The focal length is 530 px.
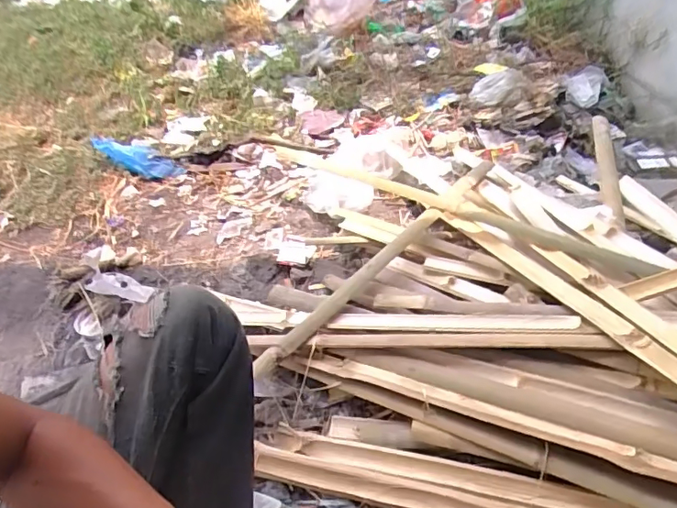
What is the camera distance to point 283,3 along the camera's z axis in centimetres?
187.2

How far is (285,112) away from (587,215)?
874mm

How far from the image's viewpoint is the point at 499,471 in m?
0.73

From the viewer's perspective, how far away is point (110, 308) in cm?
102.1

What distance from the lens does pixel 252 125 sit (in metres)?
1.52

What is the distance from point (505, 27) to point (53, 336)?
68.25 inches

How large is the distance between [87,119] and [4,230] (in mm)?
493

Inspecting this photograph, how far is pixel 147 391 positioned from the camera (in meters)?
0.51

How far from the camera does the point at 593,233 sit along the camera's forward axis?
103.2cm

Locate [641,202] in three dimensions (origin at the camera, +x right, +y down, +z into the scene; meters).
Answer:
(0.665, -0.114, 1.153)

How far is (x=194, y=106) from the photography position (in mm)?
1610

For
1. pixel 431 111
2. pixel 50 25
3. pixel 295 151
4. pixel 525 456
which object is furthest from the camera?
pixel 50 25

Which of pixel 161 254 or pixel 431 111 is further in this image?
pixel 431 111

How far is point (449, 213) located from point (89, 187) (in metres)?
0.87

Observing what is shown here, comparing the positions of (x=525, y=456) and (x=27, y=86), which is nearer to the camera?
(x=525, y=456)

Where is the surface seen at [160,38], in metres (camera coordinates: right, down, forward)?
(-0.624, -0.760, 1.848)

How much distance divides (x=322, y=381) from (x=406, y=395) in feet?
0.48

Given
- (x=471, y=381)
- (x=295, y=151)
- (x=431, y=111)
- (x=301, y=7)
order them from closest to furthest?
(x=471, y=381), (x=295, y=151), (x=431, y=111), (x=301, y=7)

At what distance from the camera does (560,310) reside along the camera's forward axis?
0.84 metres

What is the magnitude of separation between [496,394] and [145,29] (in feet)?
5.75

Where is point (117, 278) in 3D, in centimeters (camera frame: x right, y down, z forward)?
(-45.4, 5.0, 108.1)

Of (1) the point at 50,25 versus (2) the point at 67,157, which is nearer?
(2) the point at 67,157

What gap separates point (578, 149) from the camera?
143.0 cm
